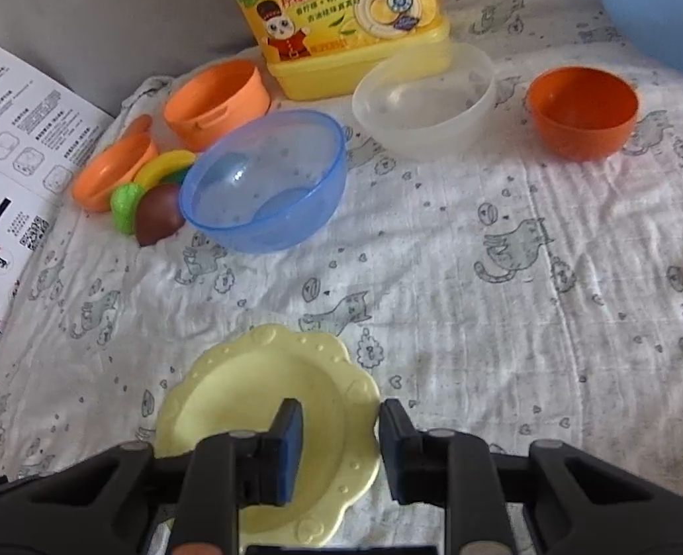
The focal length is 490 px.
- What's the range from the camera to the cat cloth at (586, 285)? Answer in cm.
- Somewhere near 21.5 cm.
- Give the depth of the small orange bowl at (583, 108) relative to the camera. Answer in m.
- 0.263 m from the camera.
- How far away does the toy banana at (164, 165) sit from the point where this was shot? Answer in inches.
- 14.7 in, roughly.
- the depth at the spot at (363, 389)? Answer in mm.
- About 147 mm.
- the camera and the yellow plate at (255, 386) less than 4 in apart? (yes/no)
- no
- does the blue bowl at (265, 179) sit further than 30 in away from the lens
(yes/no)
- no
